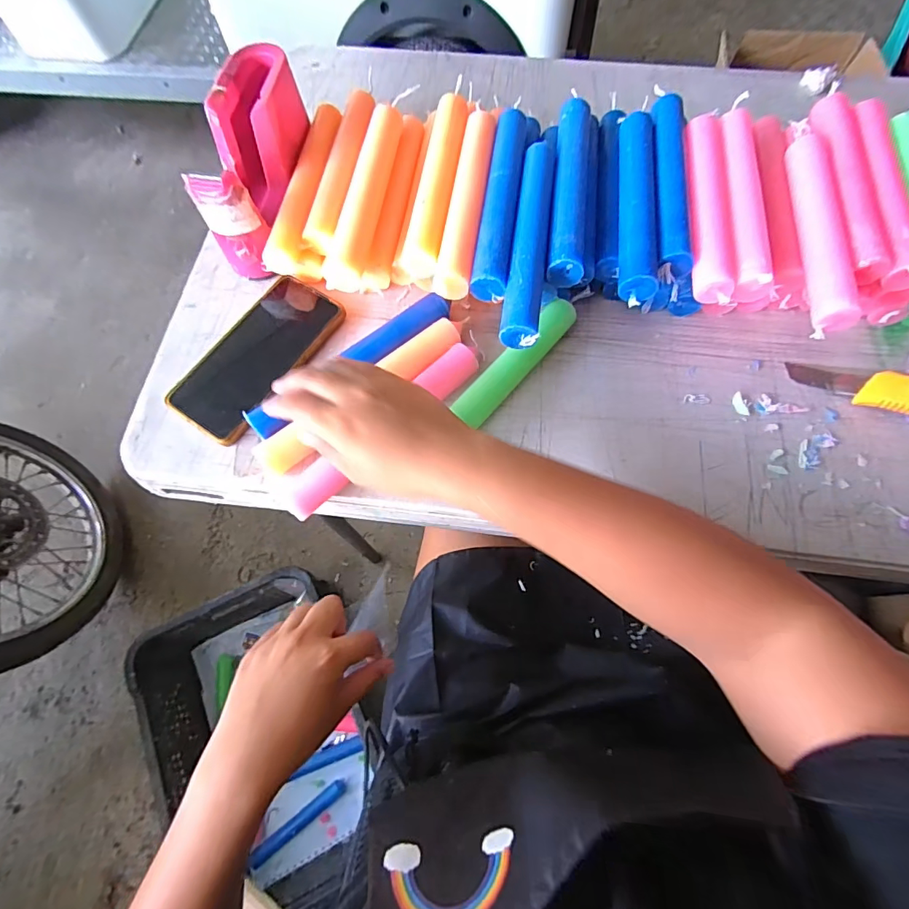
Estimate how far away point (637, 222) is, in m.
0.380
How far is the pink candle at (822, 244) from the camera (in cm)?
37.6
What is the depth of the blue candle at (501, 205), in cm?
39.5
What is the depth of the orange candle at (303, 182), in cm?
44.2
